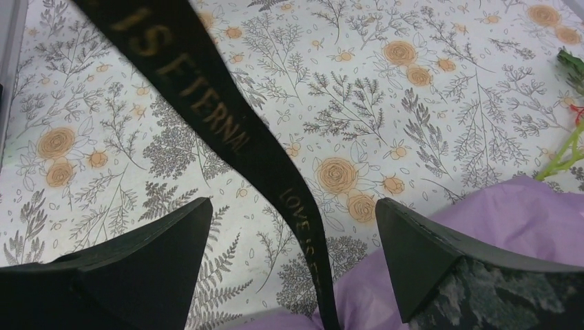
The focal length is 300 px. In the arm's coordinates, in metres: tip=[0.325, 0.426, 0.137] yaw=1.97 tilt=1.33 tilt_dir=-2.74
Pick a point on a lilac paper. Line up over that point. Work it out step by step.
Lilac paper: at (526, 219)
Spot straight below the gripper: (298, 253)
Offset right in the image ≈ 0.163 m
Offset up in the image ≈ 0.008 m
Image right, in the arm's axes = (cos(yaw), sin(yaw)) = (cos(1.97), sin(1.97)) = (-0.389, 0.921)
Image up, in the arm's axes = (-sin(yaw), cos(yaw)) = (-0.921, -0.389)
Move = offset right * image right + offset up * image up = 0.163 * (-0.389, 0.921) + 0.008 * (-0.921, -0.389) = (-0.071, 0.147) m
New position = tip + move = (0.325, 0.426) + (-0.071, 0.147) = (0.254, 0.573) m
Length of the move = sqrt((-0.071)^2 + 0.147^2) = 0.163 m
Already lined up (within 0.02 m)? 0.163 >= 0.02, so no
